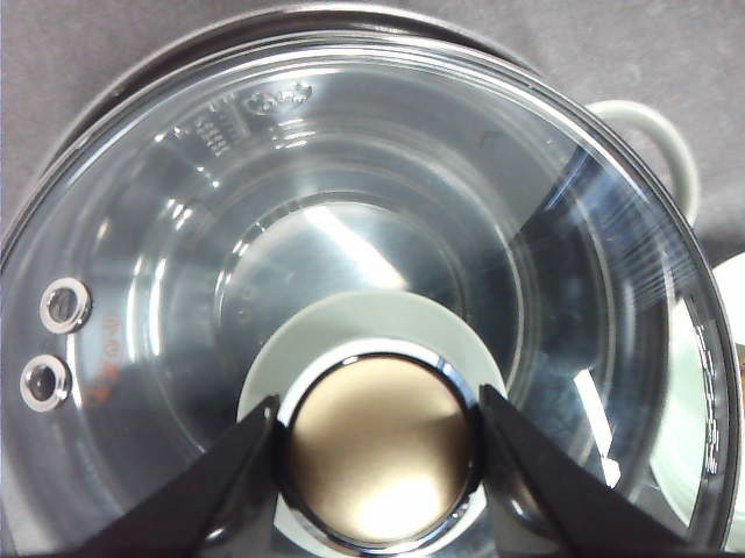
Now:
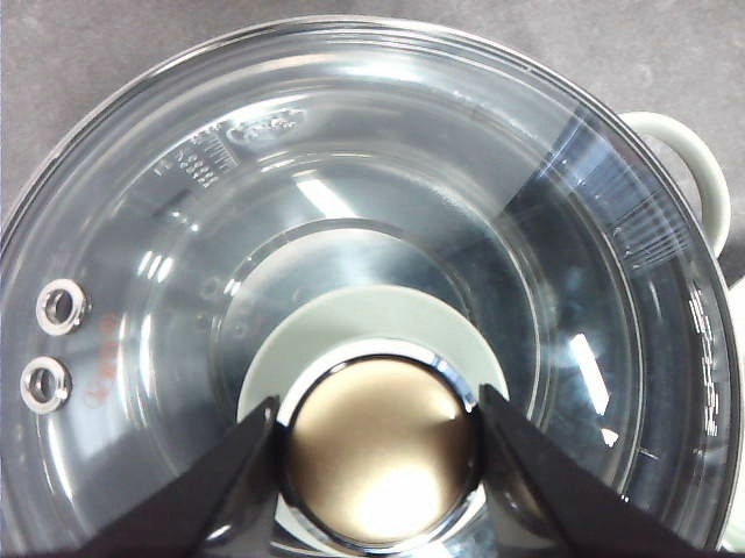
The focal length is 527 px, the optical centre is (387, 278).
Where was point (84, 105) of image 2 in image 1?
[101, 70]
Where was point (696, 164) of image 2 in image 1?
[670, 151]
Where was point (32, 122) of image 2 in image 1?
[50, 84]
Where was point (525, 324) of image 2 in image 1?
[509, 298]
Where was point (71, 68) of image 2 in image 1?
[91, 34]
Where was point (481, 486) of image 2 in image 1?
moved
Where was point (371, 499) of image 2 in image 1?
moved
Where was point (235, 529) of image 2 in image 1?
on the gripper
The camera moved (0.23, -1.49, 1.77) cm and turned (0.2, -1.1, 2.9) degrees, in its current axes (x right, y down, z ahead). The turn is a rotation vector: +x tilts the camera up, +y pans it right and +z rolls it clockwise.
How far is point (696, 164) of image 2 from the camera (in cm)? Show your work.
Same point in image 1: (670, 151)
Lens distortion: small
With the camera's turn undone = (670, 151) rotated by (-0.2, 1.1, -2.9) degrees = (676, 137)
Shift in y = 137 − 164 = -27 px
Pixels from centre = 137 − 278 = -141 px
Depth = (focal length × move down − pixels from centre × move ahead) ÷ shift = (527 × (-1.49) − (-141) × 1.77) ÷ (-27) = (-785.23 − (-249.57)) ÷ (-27) = -535.66 ÷ (-27) = 19.8 cm
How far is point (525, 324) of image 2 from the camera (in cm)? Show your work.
Same point in image 1: (509, 298)
Lens distortion: small
With the camera's turn undone = (509, 298) rotated by (-0.2, 1.1, -2.9) degrees = (521, 293)
Shift in y = 293 − 324 = -31 px
Pixels from centre = 293 − 278 = 15 px
Depth = (focal length × move down − pixels from centre × move ahead) ÷ shift = (527 × (-1.49) − 15 × 1.77) ÷ (-31) = (-785.23 − 26.55) ÷ (-31) = -811.78 ÷ (-31) = 26.2 cm
